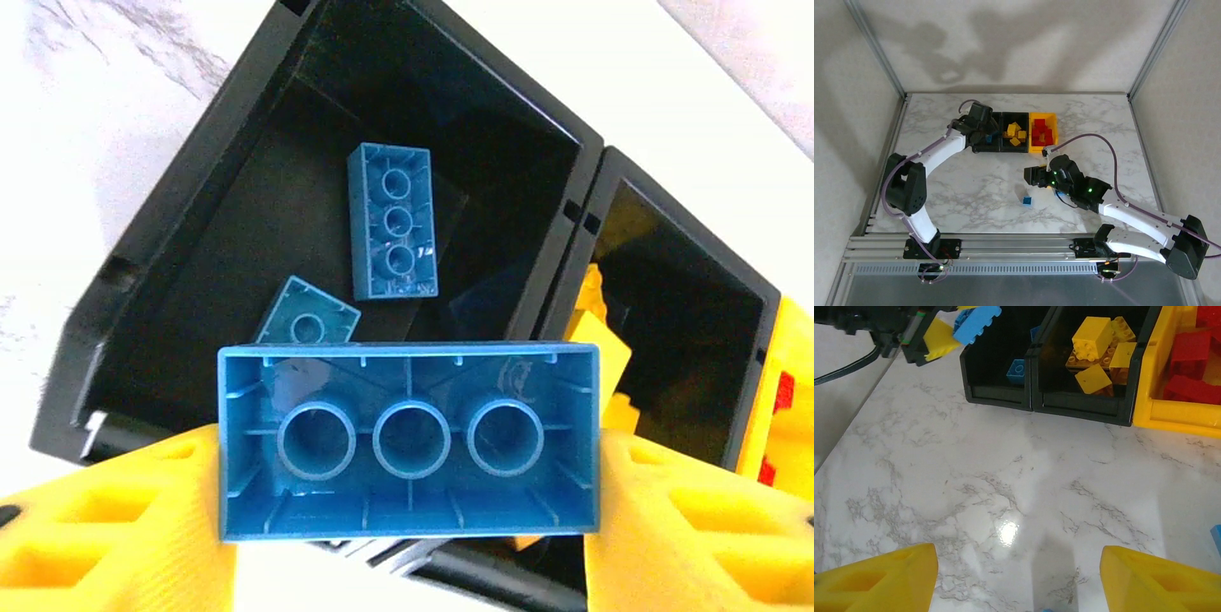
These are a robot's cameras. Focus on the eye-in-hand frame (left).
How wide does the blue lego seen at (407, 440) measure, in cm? 3.2 cm
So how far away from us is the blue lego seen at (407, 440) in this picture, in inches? 3.7 in
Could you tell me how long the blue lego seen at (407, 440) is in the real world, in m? 0.062 m
